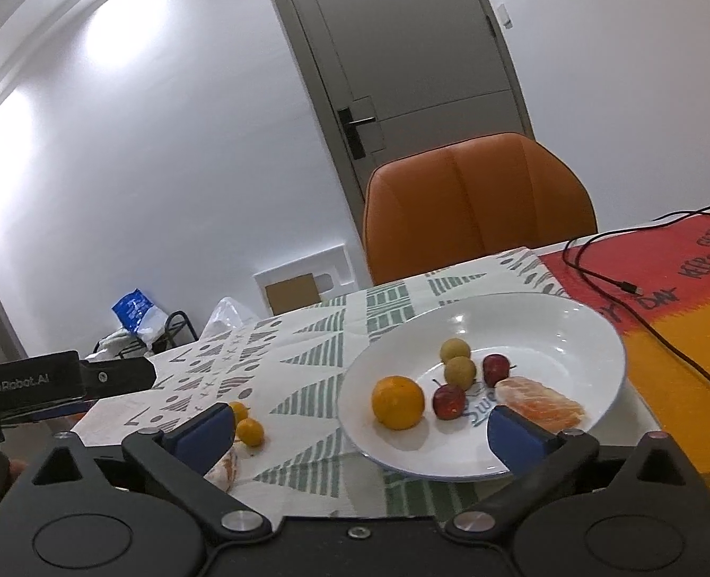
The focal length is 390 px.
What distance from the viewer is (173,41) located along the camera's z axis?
150.4cm

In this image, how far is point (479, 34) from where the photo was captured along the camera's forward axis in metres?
1.42

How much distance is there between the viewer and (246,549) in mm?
48

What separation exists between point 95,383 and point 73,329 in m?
2.57

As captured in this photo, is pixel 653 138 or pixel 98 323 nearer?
pixel 653 138

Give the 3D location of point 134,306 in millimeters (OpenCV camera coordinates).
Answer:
(-1155, 81, 1851)

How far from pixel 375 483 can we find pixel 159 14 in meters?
2.18

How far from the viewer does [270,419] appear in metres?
0.34

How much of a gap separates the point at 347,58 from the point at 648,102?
1232 millimetres

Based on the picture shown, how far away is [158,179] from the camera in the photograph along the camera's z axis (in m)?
1.75

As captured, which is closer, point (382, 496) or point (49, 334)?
point (382, 496)

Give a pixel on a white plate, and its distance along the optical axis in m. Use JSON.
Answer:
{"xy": [581, 333], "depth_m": 0.260}

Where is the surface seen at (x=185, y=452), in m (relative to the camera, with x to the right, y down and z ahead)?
(-0.045, 0.043, 0.092)

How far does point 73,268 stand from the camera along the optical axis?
194.6cm

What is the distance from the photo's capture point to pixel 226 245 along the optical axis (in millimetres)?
1849

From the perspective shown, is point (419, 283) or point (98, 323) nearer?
point (419, 283)

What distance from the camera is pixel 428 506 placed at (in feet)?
0.68

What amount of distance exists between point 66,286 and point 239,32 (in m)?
1.78
